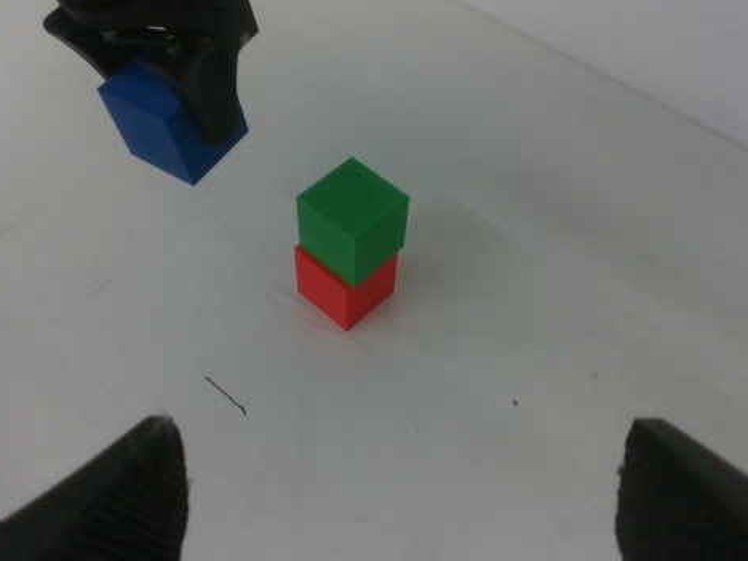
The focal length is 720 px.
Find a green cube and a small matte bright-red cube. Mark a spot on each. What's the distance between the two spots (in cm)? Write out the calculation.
Green cube: at (352, 208), depth ≈ 43.5 cm
Small matte bright-red cube: at (344, 302), depth ≈ 48.3 cm
Offset across the image ≈ 5.9 cm
Depth offset = 48.3 − 43.5 = 4.8 cm
Distance = √(offset across the image² + depth offset²) = √(5.9² + 4.8²) = 7.6 cm
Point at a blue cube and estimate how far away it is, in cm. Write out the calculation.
Location: (155, 127)
Edges: (97, 90), (225, 152)
Size in the image = √((225 − 97)² + (152 − 90)²) = 142 px
Physical size ≈ 6.9 cm
Distance = focal length × physical size ÷ size in the image = 720 × 6.9 ÷ 142 = 35.0 cm
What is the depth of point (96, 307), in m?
0.510
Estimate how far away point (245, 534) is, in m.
0.426
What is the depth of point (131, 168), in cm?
58.5
